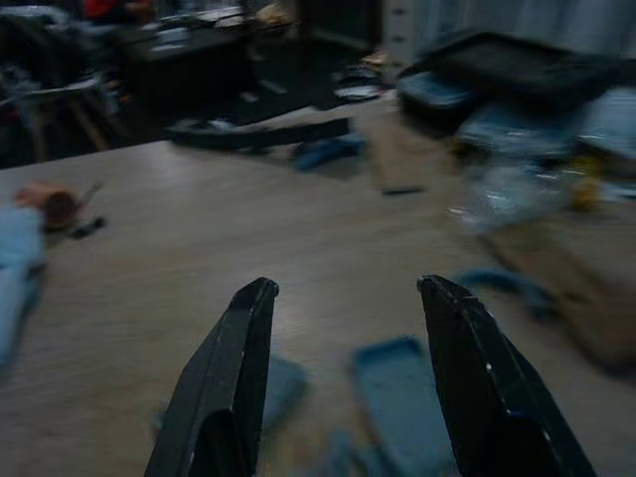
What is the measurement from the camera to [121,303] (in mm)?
308

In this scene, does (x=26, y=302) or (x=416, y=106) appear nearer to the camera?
(x=26, y=302)

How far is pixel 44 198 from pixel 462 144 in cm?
40.2

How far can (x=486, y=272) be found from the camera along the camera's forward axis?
0.29m

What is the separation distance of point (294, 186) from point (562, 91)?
26.2 cm

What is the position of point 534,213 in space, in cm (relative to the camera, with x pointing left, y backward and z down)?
(-18.0, -33.9, -2.2)

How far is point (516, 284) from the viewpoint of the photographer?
28.2 centimetres

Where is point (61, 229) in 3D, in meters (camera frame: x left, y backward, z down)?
(0.255, -0.394, -0.011)

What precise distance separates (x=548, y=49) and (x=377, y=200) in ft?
0.78

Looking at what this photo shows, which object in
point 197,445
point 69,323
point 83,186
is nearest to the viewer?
point 197,445

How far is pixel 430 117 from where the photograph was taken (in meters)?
0.46

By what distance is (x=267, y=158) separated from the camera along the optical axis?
47.3cm

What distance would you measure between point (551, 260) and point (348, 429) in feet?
0.64

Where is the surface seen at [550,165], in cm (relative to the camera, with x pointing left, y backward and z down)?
(-19.8, -34.6, -6.4)

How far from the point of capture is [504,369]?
0.07 meters

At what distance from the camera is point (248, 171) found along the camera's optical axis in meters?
0.45

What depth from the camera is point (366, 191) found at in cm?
40.0

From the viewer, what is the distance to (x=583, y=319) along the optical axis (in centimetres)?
25.4

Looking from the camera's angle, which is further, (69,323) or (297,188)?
(297,188)

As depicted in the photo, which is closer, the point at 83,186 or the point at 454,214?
the point at 454,214

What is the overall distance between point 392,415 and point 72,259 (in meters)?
0.30

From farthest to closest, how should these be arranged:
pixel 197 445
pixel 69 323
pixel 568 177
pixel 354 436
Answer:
pixel 568 177
pixel 69 323
pixel 354 436
pixel 197 445

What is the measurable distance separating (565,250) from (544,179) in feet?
0.24
